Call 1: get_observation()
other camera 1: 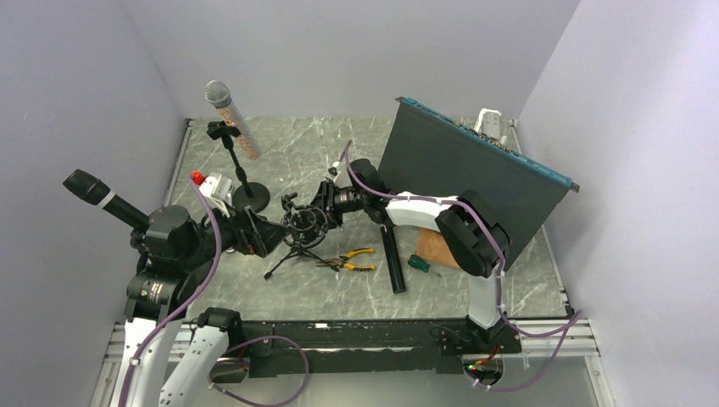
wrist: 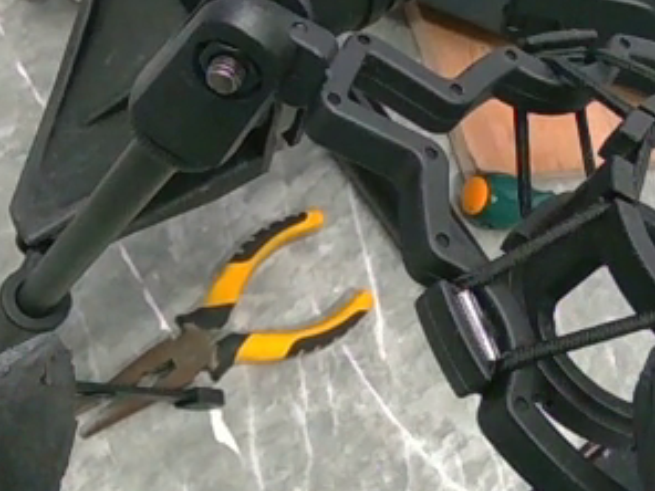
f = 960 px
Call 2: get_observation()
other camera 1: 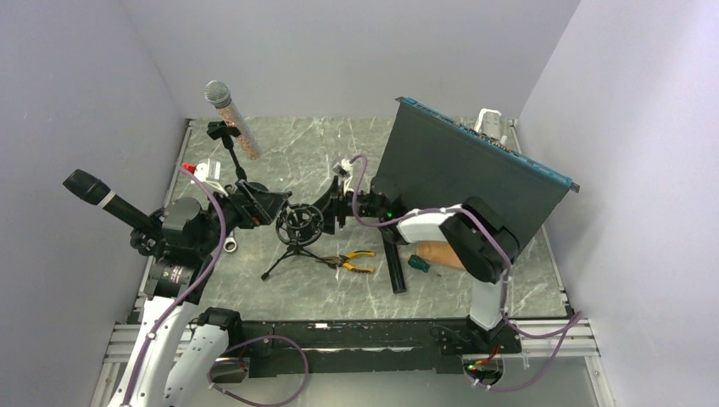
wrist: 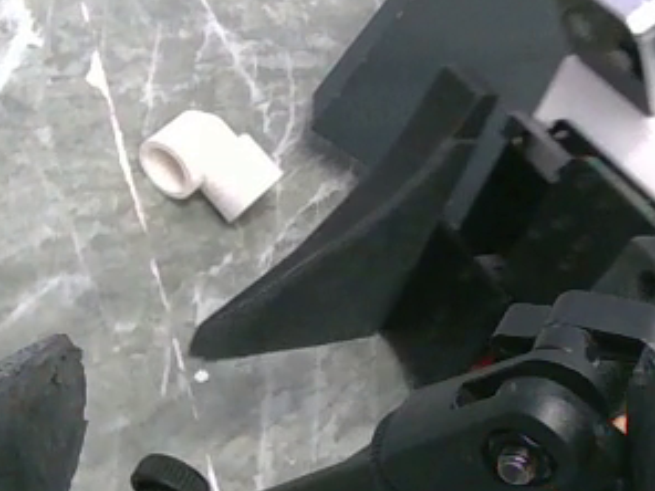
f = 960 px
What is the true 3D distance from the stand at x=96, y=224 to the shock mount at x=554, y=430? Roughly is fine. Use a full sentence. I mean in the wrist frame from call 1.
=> The direct distance between the stand at x=96, y=224 and the shock mount at x=554, y=430 works out to 14 centimeters.
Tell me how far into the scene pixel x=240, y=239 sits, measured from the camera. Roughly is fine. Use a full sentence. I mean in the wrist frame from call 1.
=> The camera depth at pixel x=240, y=239 is 49 centimeters.
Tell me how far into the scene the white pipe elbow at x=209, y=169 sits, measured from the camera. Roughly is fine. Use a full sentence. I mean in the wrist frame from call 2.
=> Measured from the camera, the white pipe elbow at x=209, y=169 is 48 centimeters away.
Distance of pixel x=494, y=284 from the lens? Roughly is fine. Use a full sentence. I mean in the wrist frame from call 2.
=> Pixel x=494, y=284 is at a depth of 30 centimeters.
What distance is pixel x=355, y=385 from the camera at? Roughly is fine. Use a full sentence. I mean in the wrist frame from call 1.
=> Pixel x=355, y=385 appears at a camera distance of 49 centimeters.
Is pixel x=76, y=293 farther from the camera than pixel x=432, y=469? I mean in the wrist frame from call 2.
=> Yes
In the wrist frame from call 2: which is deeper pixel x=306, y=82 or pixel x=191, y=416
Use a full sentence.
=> Comparing pixel x=191, y=416 and pixel x=306, y=82, the more distant object is pixel x=306, y=82.
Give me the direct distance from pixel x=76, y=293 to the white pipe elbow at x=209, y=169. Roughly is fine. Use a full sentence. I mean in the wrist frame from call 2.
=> The direct distance between pixel x=76, y=293 and the white pipe elbow at x=209, y=169 works out to 9 centimeters.
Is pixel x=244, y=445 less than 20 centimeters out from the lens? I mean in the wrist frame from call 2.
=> No
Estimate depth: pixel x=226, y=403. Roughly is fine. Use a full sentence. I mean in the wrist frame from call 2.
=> The depth of pixel x=226, y=403 is 46 centimeters.
